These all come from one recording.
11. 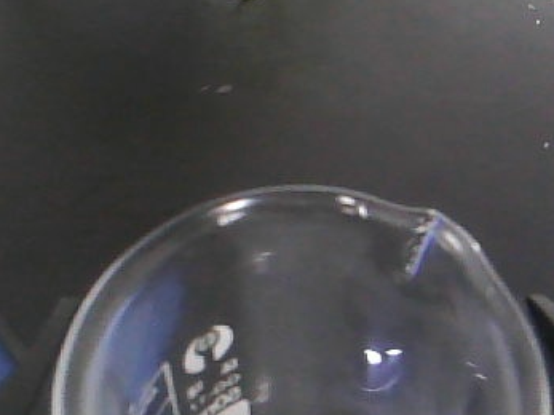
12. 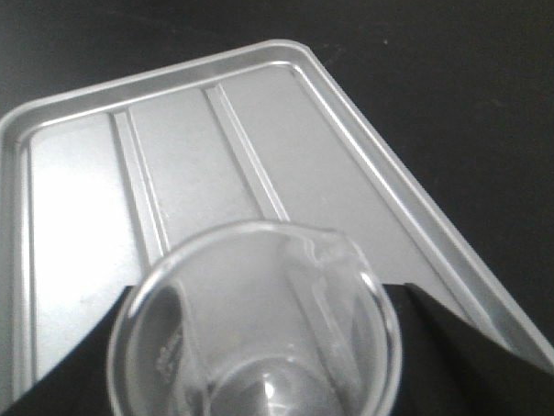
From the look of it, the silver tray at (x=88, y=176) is 18.3 cm from the camera.
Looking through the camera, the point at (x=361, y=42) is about 24.1 cm away.
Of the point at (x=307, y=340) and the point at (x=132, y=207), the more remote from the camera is the point at (x=132, y=207).
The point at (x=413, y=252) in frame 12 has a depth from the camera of 15.2 cm.
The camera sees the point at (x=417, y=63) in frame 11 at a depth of 74.9 cm.
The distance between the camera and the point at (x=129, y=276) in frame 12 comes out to 15.1 cm.
